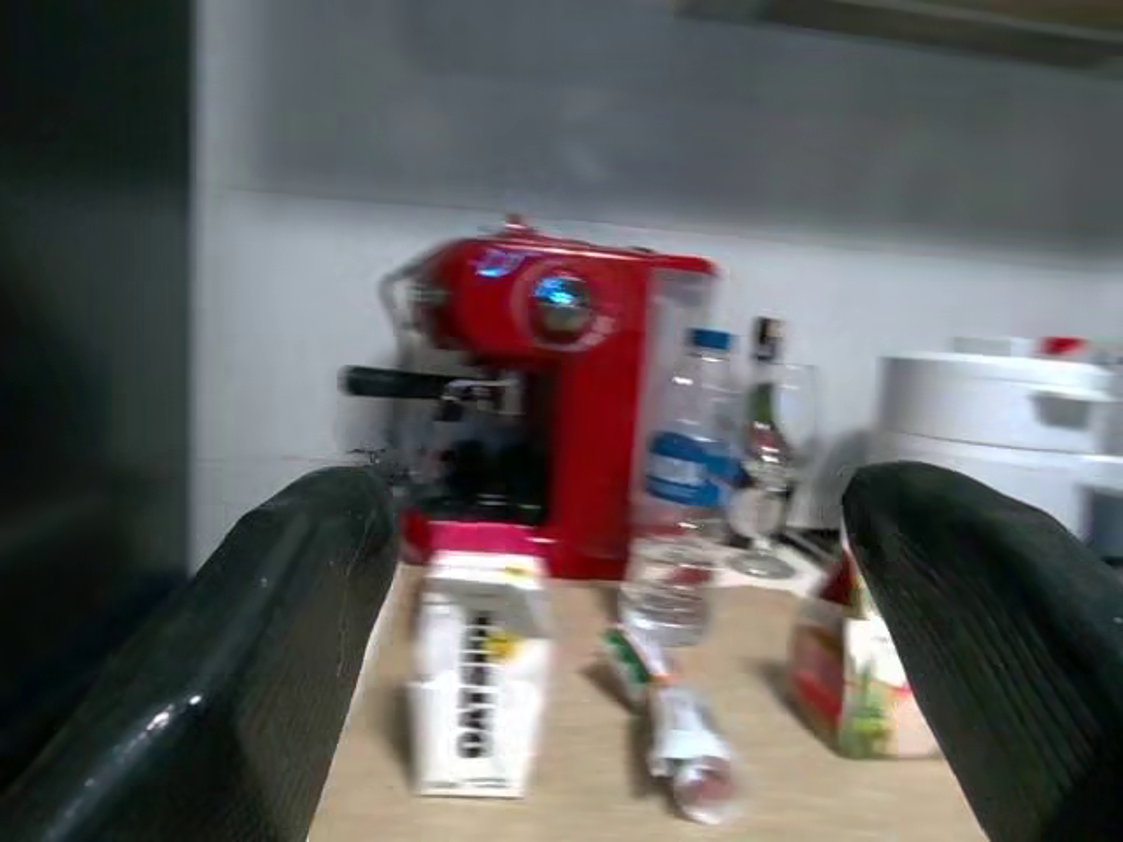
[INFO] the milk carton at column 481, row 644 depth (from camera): 0.308 m
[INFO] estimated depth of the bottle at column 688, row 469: 0.460 m
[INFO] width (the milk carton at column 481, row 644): 0.057 m
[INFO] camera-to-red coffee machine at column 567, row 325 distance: 0.566 m
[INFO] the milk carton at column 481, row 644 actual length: 0.103 m
